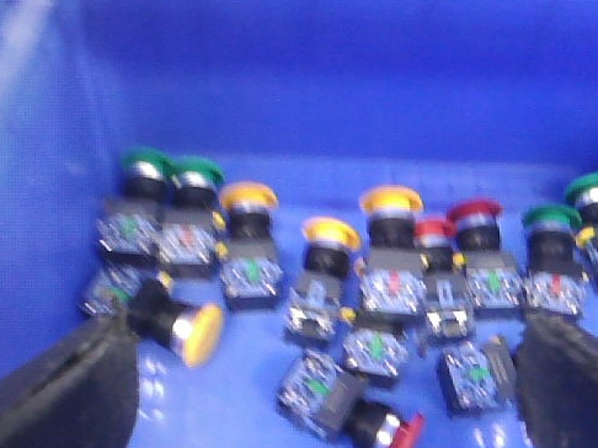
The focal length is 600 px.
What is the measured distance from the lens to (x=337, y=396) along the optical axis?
0.339 meters

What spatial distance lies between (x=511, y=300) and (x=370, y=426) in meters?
0.119

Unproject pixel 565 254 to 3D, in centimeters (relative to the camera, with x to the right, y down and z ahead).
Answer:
(17.2, 1.9, 38.9)

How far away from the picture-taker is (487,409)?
0.350 metres

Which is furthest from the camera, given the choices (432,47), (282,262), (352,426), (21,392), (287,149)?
(287,149)

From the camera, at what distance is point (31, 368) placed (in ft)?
0.268

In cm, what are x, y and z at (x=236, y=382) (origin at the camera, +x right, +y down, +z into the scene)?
(-3.7, 9.5, 36.9)

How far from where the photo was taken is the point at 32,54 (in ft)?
0.962

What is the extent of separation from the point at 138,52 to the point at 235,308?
16.7cm

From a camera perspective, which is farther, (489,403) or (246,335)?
(246,335)

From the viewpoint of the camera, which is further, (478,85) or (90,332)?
(478,85)

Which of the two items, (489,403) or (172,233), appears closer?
(489,403)

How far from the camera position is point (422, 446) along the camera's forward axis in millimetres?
354

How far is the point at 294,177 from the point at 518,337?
188 millimetres

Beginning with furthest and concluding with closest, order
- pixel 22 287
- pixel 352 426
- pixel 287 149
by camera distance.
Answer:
pixel 287 149
pixel 352 426
pixel 22 287

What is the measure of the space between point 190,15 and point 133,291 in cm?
16.2

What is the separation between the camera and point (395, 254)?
34.9 cm

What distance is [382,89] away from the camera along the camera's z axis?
1.288ft

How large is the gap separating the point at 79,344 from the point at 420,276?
27.6 centimetres

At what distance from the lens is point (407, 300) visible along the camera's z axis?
1.111 feet

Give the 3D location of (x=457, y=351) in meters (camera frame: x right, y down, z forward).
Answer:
(0.093, 0.075, 0.356)

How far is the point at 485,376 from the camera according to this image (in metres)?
0.346

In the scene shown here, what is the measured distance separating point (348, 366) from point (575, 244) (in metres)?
0.177
